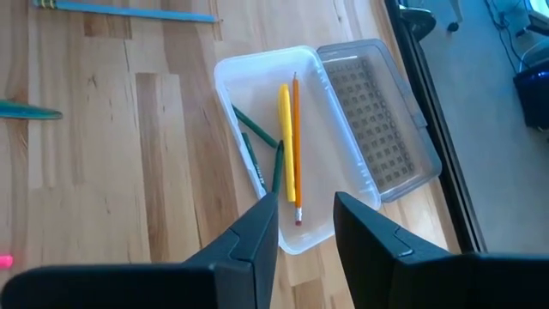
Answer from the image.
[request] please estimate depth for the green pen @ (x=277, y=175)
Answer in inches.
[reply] 12.4 inches.
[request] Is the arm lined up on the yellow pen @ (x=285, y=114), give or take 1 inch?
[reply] Yes.
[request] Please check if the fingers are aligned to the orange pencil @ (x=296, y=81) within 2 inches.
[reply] Yes.
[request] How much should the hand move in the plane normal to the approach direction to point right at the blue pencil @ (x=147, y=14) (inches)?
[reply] Left by 6.3 inches; up by 3.8 inches.
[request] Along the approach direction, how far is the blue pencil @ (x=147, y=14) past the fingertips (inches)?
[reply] 9.9 inches.
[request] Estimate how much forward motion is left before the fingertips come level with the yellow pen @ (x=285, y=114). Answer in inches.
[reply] 9.1 inches.
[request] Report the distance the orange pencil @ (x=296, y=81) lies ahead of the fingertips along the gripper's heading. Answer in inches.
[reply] 10.6 inches.
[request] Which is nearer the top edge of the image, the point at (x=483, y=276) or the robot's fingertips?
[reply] The robot's fingertips.
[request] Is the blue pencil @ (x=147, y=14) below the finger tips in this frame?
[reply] No.
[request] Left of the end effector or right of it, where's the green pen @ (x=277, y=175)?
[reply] Left.
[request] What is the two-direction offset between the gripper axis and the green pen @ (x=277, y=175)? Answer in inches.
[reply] Left by 0.5 inches; down by 3.0 inches.
